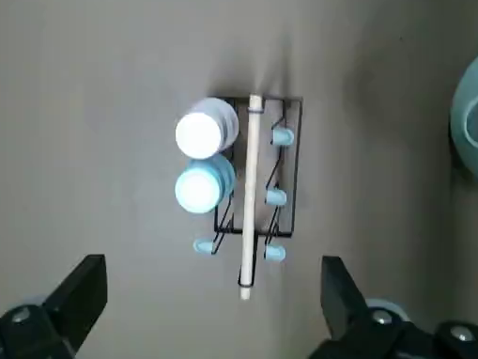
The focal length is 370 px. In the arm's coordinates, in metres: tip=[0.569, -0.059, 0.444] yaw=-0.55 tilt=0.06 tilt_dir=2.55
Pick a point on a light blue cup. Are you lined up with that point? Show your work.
Light blue cup: pixel (208, 179)
Going straight down, the gripper lands at: (246, 157)
Offset right in the image ≈ -0.046 m
Offset up in the image ≈ -0.029 m
Image right, in the arm's axes = (cos(yaw), sin(yaw)) = (cos(-0.55), sin(-0.55)) = (0.853, -0.523)
Image up, in the arm's axes = (-sin(yaw), cos(yaw)) = (0.523, 0.853)
Move = offset right · image right + offset up · image up = -0.046 · (0.853, -0.523) + (-0.029) · (0.523, 0.853) = (-0.054, -0.001) m
New position = tip + move = (0.569, -0.059) + (-0.054, -0.001) = (0.515, -0.060) m
Distance to move = √((-0.054)² + (-0.001)²) = 0.054 m
Lined up (within 0.02 m)? 0.054 ≥ 0.02, so no
